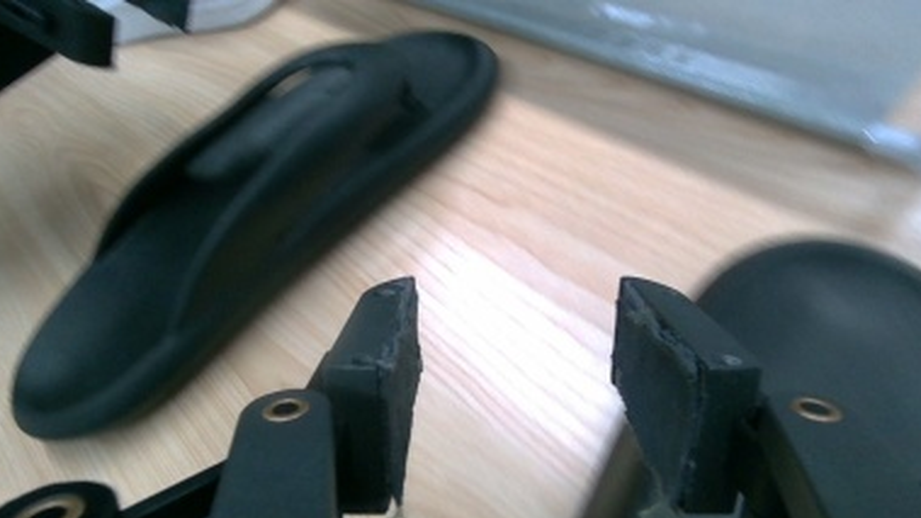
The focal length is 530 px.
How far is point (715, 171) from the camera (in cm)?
23.2
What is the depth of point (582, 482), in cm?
17.8
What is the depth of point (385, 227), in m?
0.26
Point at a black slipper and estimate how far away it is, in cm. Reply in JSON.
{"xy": [258, 190], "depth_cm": 21.5}
